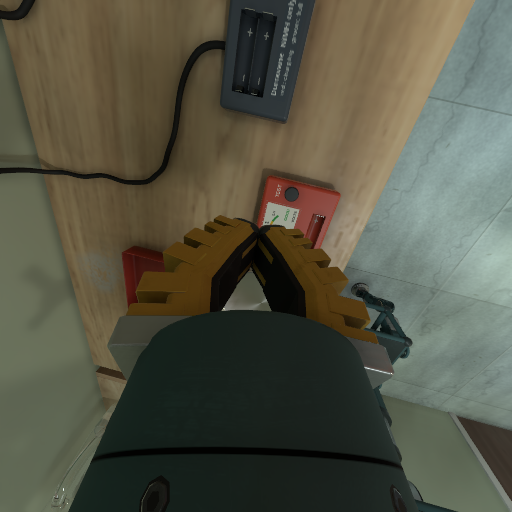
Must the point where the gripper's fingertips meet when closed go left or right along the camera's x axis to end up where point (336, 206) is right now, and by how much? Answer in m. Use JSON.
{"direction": "right", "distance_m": 0.093}

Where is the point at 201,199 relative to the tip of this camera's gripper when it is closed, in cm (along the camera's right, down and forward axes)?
(-7.2, -7.4, 15.1)

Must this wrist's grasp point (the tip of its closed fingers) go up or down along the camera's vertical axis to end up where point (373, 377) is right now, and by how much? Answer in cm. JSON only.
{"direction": "down", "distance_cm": 3.8}

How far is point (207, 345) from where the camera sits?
41 millimetres

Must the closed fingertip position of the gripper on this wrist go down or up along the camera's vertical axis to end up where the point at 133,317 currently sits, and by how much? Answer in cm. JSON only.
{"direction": "down", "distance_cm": 1.9}

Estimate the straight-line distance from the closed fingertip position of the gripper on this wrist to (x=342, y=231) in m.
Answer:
0.185

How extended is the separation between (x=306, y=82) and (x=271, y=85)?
42 mm

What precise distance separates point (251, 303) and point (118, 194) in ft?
0.818

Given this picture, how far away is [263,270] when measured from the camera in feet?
0.368

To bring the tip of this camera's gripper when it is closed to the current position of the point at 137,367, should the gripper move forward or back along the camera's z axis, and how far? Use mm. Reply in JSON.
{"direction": "back", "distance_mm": 71}

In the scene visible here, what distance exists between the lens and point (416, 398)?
1.566m

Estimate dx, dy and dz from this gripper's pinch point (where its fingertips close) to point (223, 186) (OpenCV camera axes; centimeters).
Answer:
(-4.1, -8.7, 14.0)

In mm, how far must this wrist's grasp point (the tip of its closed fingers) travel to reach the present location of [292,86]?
172

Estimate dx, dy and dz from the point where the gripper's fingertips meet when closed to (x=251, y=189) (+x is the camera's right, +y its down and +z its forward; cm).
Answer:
(-0.5, -8.2, 13.6)

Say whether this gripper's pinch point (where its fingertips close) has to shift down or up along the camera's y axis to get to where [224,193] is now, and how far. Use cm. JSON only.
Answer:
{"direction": "up", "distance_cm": 7.9}

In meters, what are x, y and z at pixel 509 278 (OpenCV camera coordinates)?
(1.337, 0.119, 1.064)

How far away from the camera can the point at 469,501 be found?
3.750ft

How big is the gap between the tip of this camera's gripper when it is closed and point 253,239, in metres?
0.014

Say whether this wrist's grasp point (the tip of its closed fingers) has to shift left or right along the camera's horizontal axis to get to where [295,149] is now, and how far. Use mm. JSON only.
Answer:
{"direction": "right", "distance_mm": 46}

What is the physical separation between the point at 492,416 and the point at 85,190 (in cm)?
273.0
